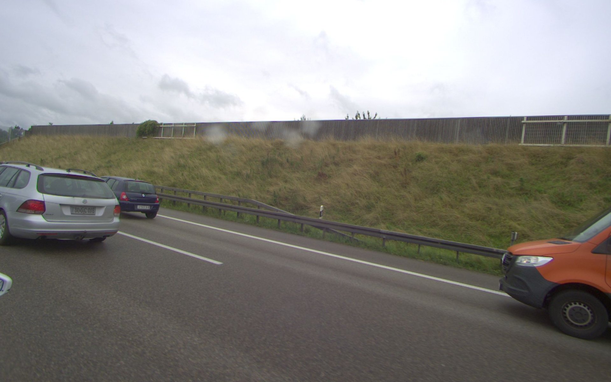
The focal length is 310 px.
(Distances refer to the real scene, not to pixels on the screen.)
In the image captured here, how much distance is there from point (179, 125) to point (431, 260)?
3557cm

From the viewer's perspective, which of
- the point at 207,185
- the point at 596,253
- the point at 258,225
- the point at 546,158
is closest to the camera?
the point at 596,253

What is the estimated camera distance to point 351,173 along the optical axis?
802 inches

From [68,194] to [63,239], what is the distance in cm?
66

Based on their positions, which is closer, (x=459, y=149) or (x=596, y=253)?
(x=596, y=253)

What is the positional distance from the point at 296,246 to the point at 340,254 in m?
1.47

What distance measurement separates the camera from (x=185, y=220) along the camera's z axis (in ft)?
43.0

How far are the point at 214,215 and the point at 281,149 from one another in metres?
11.8

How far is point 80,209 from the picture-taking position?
479 cm

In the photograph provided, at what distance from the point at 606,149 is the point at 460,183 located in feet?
27.0

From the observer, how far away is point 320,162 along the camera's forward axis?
73.2 ft

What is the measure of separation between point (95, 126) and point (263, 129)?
3371cm

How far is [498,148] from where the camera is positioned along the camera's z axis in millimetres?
19714

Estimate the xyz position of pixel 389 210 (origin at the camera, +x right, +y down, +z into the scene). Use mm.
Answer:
(4468, 584, 16906)

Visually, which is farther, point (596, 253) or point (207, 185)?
point (207, 185)

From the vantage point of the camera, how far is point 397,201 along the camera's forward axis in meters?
17.1

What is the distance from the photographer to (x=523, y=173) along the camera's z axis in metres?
17.1

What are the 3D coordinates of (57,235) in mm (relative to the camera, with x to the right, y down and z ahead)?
(-3670, 510, 4613)

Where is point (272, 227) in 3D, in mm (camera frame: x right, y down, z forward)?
(-1620, 1257, 14710)

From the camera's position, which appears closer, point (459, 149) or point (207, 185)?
point (459, 149)

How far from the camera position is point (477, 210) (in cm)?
1502

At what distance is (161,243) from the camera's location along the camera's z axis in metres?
7.71

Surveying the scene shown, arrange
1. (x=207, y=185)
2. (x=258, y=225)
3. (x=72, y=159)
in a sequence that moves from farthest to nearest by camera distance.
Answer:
(x=72, y=159)
(x=207, y=185)
(x=258, y=225)
